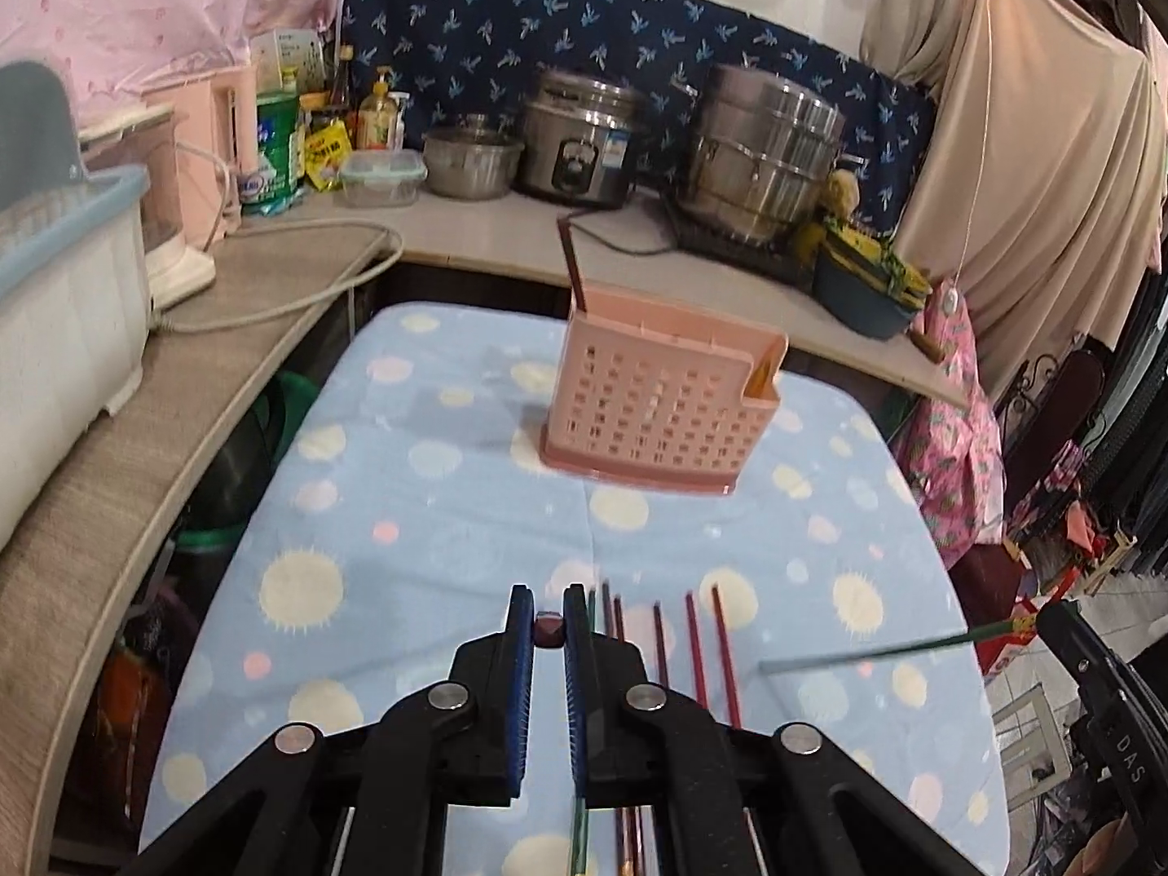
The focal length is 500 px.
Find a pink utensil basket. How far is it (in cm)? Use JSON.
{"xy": [666, 393], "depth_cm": 37.1}
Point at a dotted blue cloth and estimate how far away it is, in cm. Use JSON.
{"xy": [412, 500], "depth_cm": 38.4}
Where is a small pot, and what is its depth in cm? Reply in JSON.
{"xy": [471, 161], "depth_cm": 75.0}
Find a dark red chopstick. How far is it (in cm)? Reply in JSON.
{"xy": [725, 647], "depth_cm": 33.5}
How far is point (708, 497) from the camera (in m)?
0.441
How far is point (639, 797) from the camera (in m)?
0.063
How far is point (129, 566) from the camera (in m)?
0.223
